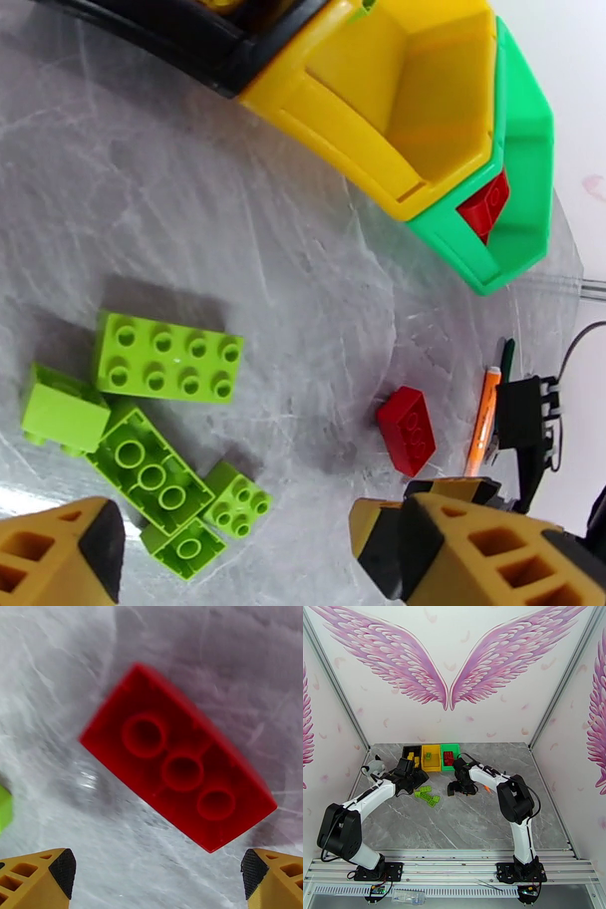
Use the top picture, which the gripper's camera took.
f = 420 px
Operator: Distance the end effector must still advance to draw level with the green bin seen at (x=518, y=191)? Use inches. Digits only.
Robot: 9.3
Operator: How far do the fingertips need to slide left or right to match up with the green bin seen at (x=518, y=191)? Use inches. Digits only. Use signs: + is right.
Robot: +8.1
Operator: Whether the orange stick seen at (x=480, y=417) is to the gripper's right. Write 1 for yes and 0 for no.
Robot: 1
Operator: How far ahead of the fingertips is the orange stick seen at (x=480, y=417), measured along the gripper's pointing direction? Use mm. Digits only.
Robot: 222
